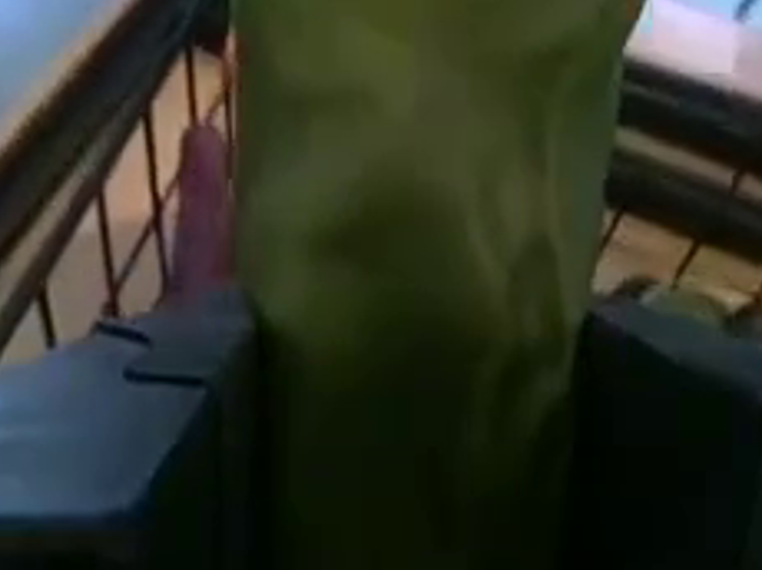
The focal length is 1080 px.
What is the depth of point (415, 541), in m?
0.089
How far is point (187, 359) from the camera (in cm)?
7.1
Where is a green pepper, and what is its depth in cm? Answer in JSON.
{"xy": [445, 8], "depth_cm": 8.8}
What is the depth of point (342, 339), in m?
0.087
